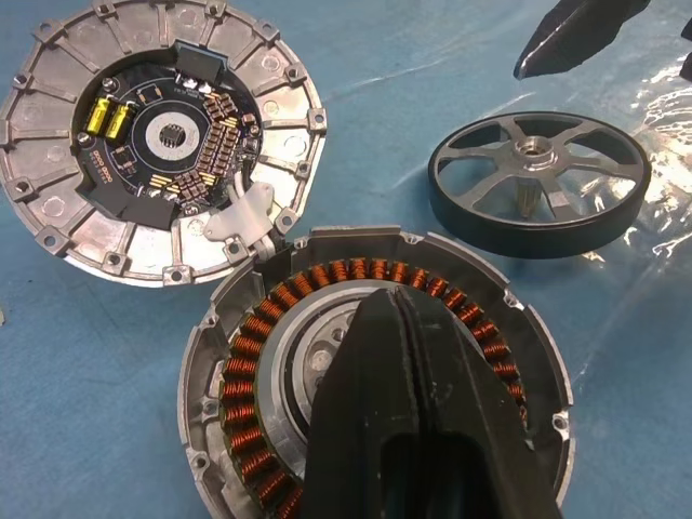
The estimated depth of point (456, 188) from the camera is 19.7cm.
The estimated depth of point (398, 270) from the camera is 12.8cm.
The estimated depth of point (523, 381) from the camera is 11.2cm.
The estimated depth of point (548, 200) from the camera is 15.4cm.
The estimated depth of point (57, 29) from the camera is 11.9cm.
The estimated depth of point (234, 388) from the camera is 10.5cm.
